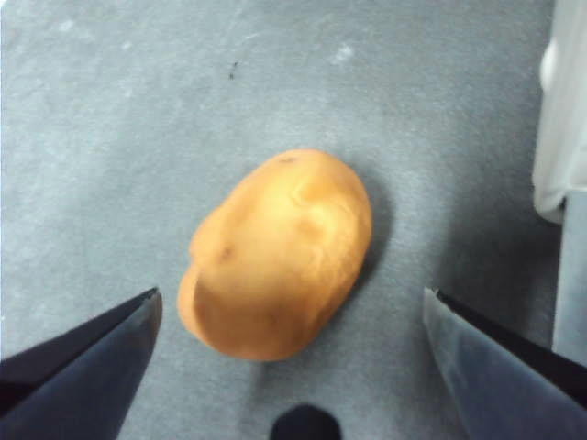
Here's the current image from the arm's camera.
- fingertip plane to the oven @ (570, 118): 0.6 cm
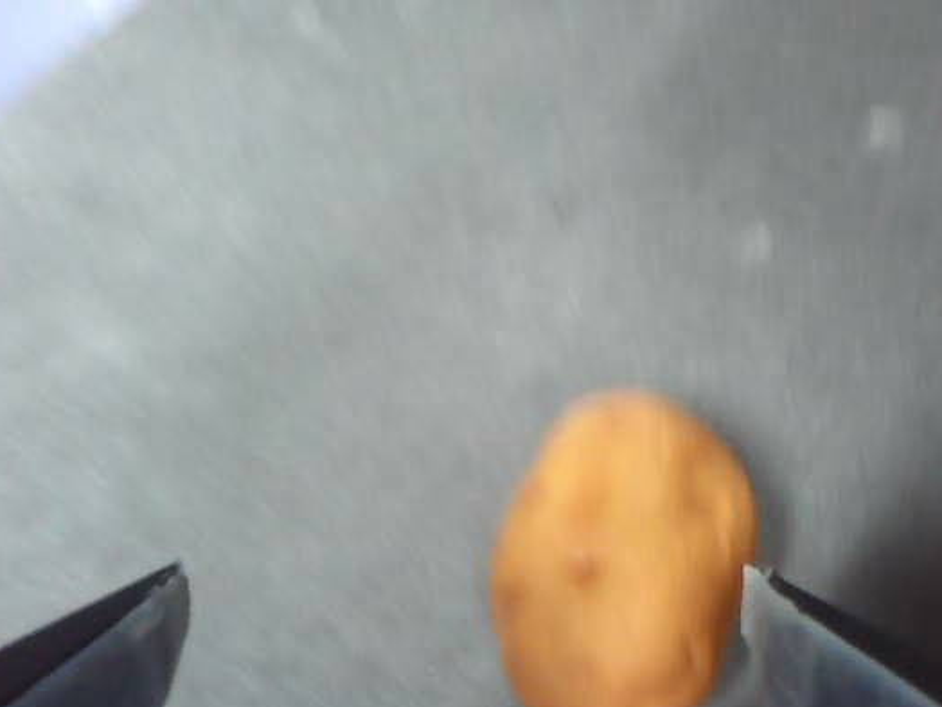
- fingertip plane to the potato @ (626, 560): 4.3 cm
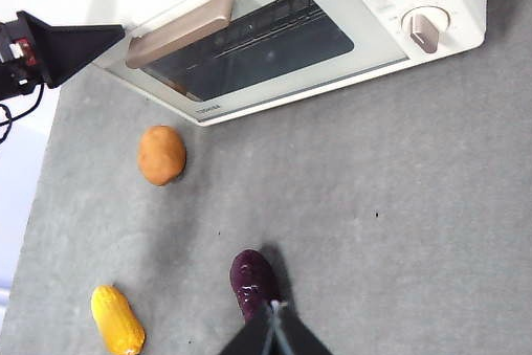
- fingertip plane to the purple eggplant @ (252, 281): 31.7 cm
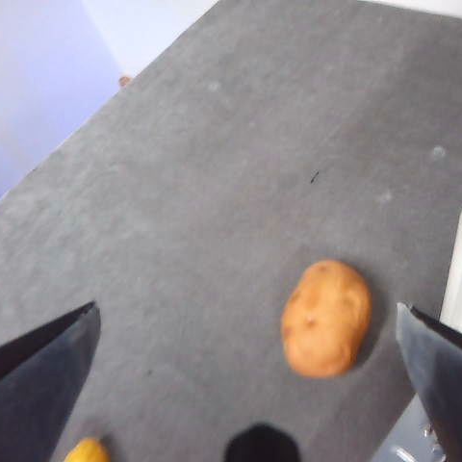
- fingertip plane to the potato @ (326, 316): 14.9 cm
